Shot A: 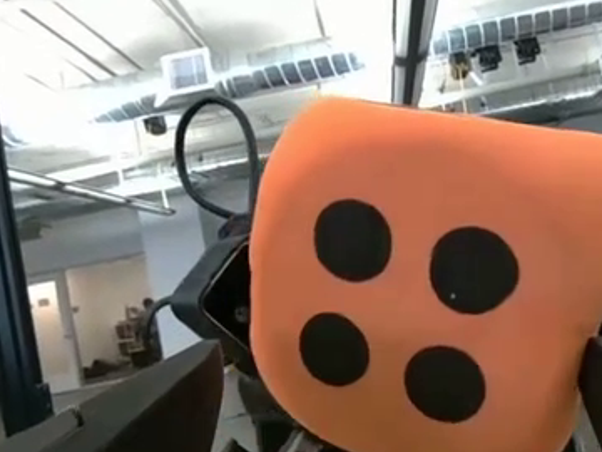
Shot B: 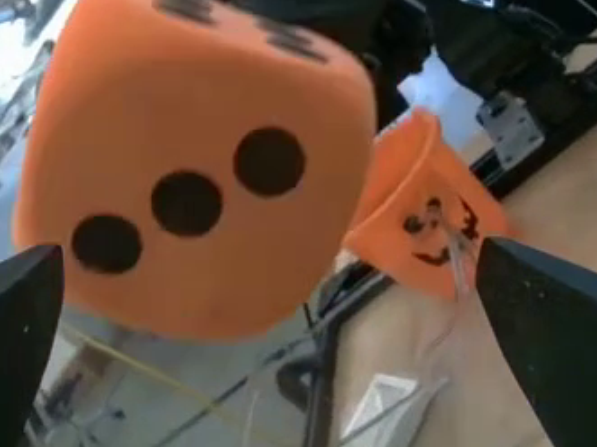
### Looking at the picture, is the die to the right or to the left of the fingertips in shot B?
left

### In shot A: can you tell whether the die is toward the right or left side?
right

